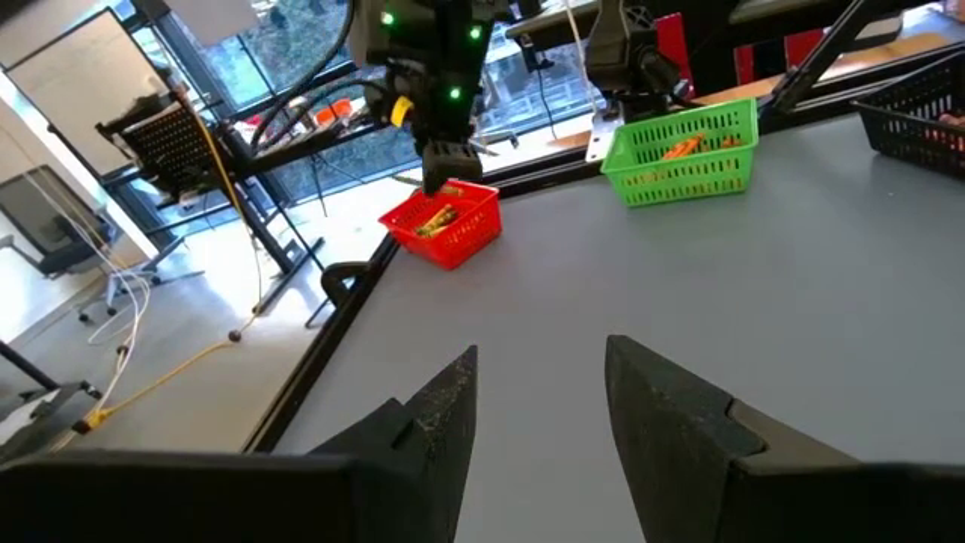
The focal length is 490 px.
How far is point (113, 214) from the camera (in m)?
3.908
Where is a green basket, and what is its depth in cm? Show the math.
Location: (652, 180)
Endpoints: (601, 166), (758, 143)
Size in the image = √((758 - 601)² + (166 - 143)²) = 159 px
Real size ≈ 15.7 cm
Distance from the camera = focal length · real size / size in the image = 490 · 15.7 / 159 = 48.4 cm
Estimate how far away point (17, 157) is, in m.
3.505
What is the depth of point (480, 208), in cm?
59.2
